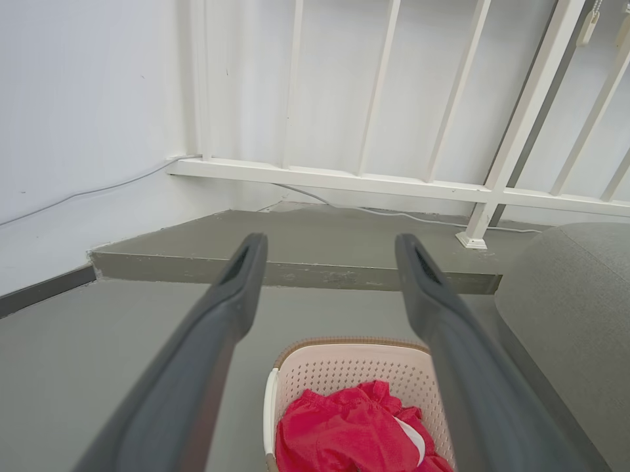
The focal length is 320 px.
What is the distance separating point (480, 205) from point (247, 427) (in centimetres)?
78.8

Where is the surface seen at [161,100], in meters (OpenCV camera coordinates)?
(-0.319, -0.283, 0.658)

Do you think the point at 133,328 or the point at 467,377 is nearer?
the point at 467,377

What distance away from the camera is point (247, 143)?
88.3cm

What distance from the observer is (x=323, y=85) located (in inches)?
35.51

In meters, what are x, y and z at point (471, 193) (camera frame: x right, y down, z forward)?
(0.417, -0.114, 0.849)

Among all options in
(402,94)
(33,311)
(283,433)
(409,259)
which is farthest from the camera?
(402,94)

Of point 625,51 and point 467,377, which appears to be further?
point 625,51

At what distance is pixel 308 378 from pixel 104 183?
553 millimetres

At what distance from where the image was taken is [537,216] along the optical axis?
1100mm

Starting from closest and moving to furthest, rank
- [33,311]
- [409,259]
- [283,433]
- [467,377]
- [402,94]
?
[467,377], [409,259], [283,433], [33,311], [402,94]

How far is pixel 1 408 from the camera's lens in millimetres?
483

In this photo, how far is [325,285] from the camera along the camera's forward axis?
0.805 m

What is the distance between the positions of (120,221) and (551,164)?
1.241m

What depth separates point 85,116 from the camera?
56.8 centimetres

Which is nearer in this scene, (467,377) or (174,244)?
(467,377)

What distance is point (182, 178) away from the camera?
0.782 meters

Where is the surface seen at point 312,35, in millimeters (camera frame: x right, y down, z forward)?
(-9, -531, 827)

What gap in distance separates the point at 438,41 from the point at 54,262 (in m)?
1.078

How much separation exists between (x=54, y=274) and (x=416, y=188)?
84.8 cm

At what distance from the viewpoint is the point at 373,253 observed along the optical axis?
84.6 centimetres

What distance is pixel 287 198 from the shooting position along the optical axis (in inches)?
41.26

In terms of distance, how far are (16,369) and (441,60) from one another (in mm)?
1189
